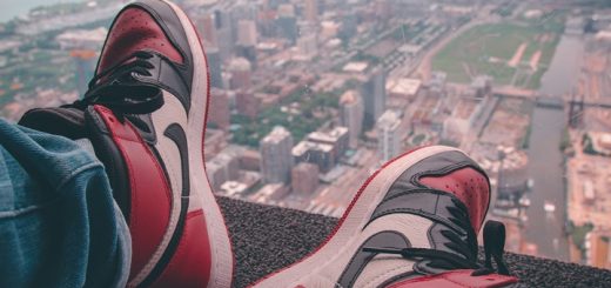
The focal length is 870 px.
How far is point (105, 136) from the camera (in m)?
0.640
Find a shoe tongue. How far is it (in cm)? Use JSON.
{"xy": [56, 121], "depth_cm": 63.5}
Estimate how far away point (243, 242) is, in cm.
88.1
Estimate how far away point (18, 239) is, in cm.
54.6
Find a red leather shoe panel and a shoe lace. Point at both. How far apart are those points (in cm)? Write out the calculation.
Red leather shoe panel: pixel (141, 191), depth ≈ 64.2 cm
Shoe lace: pixel (458, 261), depth ≈ 68.9 cm
Gap in the image plane ≈ 25.0 cm
Depth gap = 68.9 - 64.2 = 4.7 cm
Total distance = √(gap in the image plane² + depth gap²) = √(25.0² + 4.7²) = 25.4 cm
